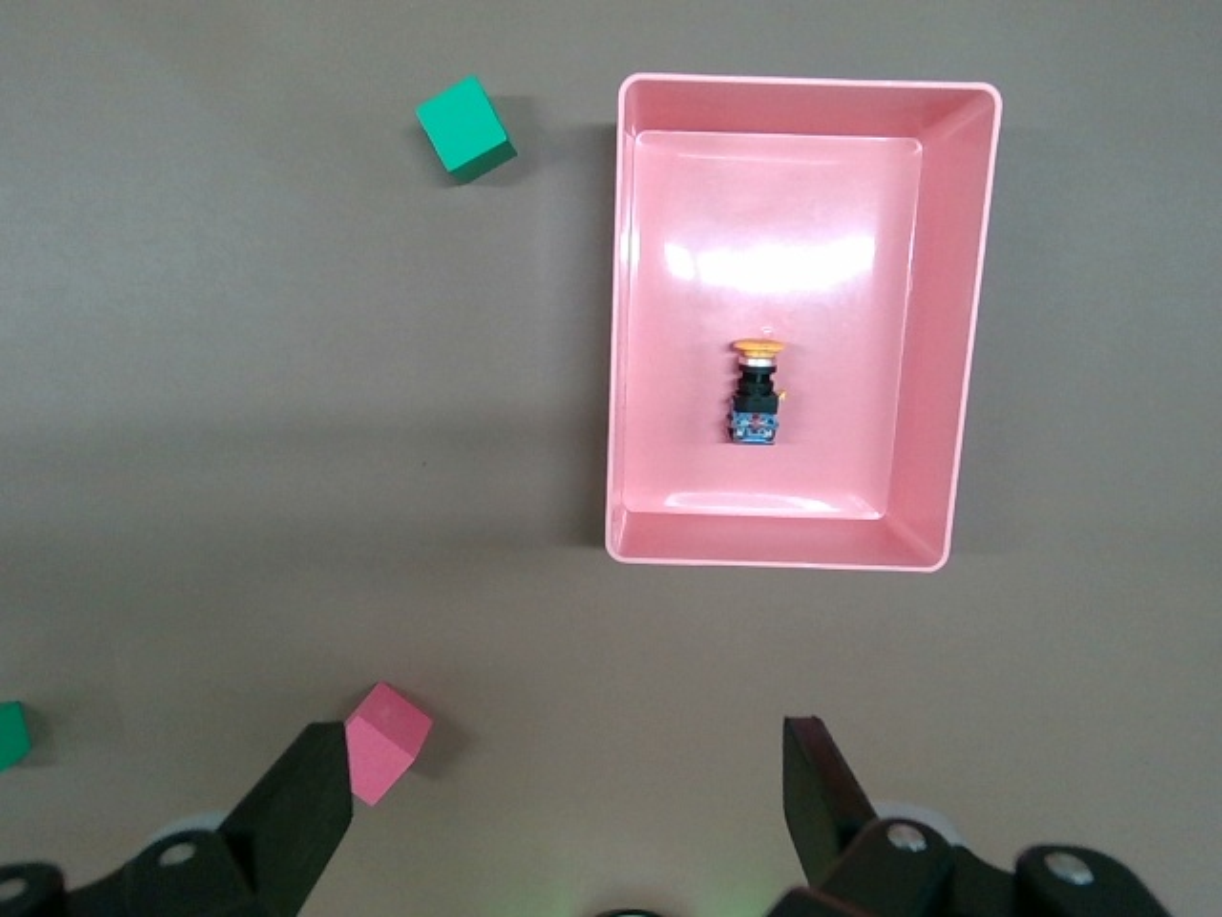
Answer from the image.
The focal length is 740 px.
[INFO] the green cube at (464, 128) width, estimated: 4.9 cm
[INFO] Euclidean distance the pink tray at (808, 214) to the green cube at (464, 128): 26.3 cm
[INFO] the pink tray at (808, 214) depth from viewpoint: 56.7 cm
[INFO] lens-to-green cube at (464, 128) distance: 51.4 cm
